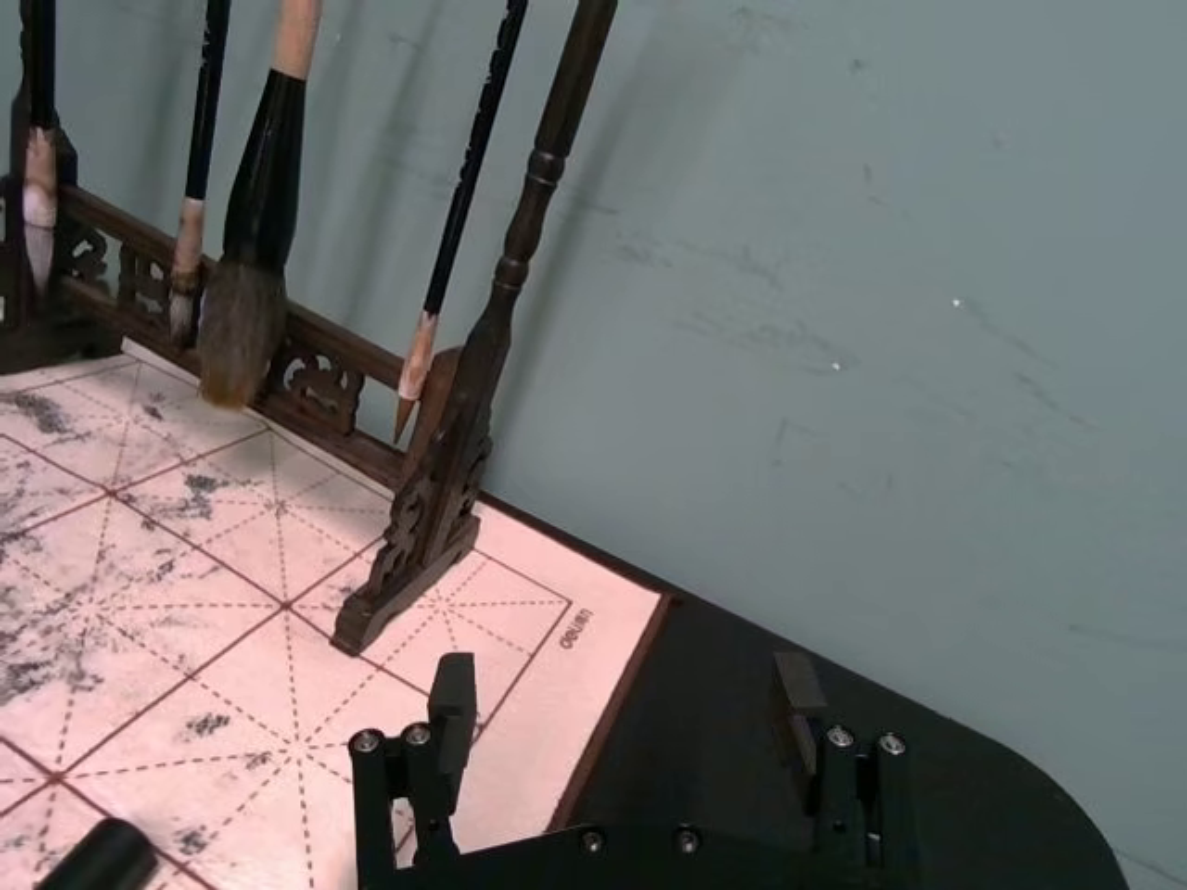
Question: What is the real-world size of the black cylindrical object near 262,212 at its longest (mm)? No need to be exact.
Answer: About 71 millimetres

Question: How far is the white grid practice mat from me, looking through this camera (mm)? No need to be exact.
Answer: About 306 millimetres

